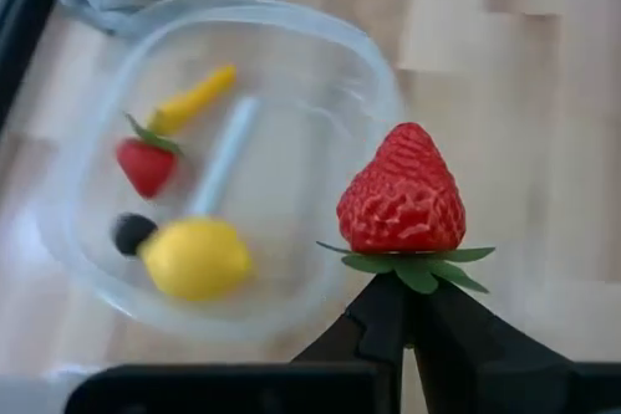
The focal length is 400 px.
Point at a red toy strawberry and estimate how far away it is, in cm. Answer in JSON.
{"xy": [402, 207], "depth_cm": 10.5}
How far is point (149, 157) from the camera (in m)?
0.236
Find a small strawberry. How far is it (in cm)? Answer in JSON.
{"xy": [146, 164], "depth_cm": 23.5}
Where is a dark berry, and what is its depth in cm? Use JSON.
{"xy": [131, 233], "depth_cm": 22.6}
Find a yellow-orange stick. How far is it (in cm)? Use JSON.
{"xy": [194, 97], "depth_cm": 25.2}
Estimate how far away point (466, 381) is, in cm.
6.0
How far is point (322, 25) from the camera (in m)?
0.269
